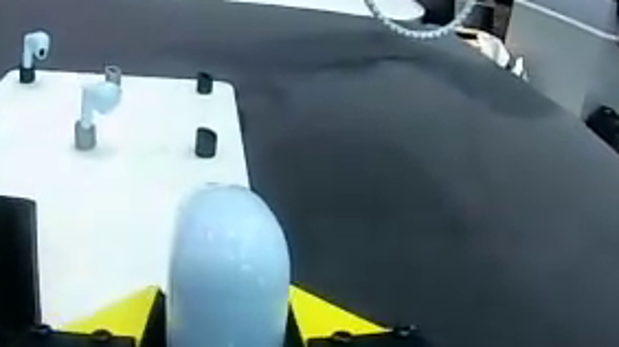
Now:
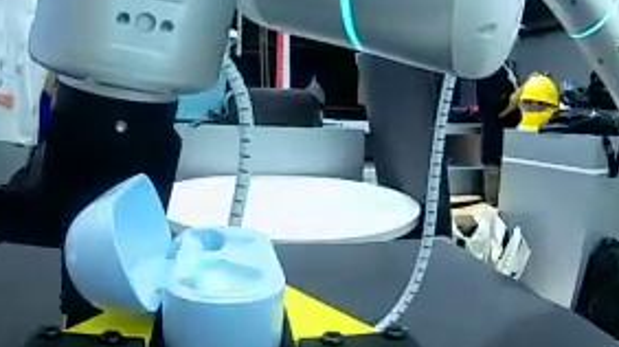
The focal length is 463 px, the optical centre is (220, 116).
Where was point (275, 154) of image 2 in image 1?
out of view
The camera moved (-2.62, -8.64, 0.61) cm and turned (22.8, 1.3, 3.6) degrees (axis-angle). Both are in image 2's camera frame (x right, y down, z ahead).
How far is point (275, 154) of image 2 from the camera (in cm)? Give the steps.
In image 1: out of view, so can't triangulate
Depth by eye ≈ 138.1 cm
